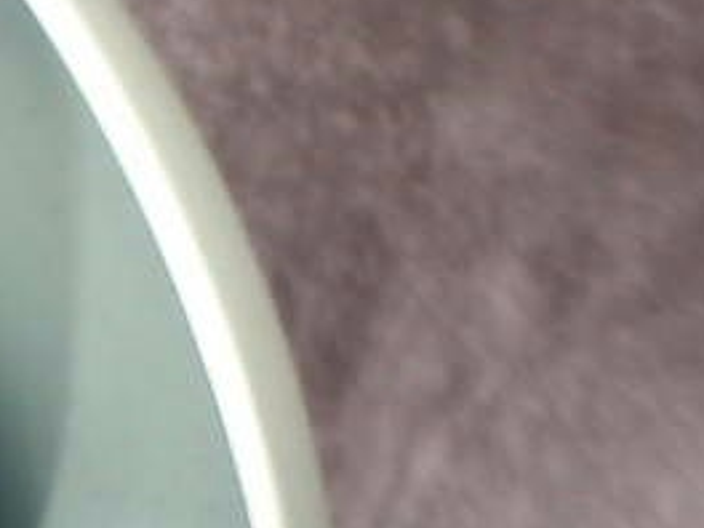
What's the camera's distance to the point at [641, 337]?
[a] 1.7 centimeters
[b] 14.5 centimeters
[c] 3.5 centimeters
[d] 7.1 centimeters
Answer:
[b]
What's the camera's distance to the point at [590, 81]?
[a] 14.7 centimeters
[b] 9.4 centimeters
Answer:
[a]
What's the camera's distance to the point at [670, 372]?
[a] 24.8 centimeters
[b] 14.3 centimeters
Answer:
[b]
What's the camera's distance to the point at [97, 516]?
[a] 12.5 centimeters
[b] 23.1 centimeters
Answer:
[a]
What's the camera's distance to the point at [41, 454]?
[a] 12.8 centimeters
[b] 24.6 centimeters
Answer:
[a]
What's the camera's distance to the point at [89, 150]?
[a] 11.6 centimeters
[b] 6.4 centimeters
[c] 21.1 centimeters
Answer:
[a]
